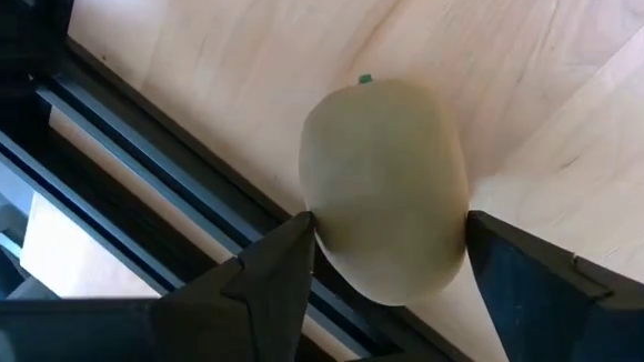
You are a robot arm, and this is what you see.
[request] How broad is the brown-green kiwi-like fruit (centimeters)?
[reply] around 4.8 centimetres
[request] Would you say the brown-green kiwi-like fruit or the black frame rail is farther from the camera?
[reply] the black frame rail
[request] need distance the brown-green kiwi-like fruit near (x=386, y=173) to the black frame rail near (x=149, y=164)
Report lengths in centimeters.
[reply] around 11.4 centimetres
